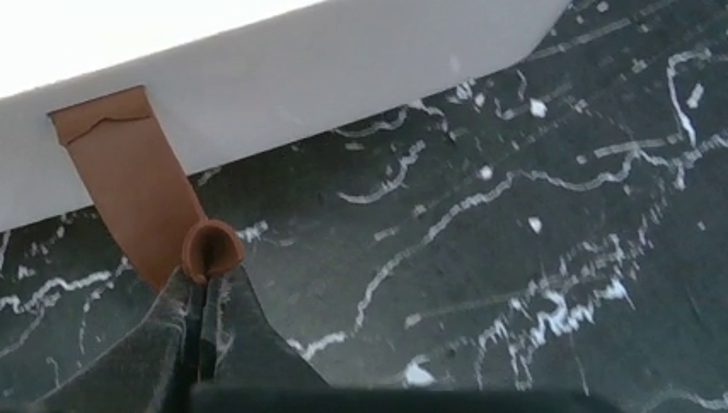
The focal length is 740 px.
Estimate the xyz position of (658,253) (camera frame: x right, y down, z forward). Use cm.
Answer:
(10.9, 1.7, 30.0)

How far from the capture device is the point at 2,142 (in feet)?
0.515

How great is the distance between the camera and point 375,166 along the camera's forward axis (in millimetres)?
294

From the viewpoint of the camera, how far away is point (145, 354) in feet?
0.302

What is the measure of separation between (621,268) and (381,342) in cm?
9.6

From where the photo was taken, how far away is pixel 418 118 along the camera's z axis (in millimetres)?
303

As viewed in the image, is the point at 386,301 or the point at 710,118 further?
the point at 710,118

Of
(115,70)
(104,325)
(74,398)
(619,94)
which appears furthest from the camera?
(619,94)

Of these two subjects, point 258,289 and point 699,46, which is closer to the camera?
point 258,289

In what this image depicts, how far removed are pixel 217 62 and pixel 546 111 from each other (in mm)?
183

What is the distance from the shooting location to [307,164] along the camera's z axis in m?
0.291

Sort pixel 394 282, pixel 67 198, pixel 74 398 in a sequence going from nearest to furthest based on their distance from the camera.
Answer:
pixel 74 398
pixel 67 198
pixel 394 282

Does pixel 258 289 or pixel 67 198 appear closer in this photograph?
pixel 67 198

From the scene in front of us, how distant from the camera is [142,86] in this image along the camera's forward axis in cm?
15.7

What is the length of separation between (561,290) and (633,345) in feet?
0.102

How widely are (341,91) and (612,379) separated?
153 millimetres

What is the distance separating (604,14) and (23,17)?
23.5cm

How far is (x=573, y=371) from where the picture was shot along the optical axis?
0.282 meters

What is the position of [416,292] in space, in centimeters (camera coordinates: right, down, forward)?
(1.8, 3.2, 28.2)

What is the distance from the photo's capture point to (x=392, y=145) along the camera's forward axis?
0.298 m

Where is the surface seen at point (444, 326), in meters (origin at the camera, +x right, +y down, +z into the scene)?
(0.028, 0.044, 0.280)

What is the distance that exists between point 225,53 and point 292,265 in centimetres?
13.1

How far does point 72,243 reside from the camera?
268 millimetres
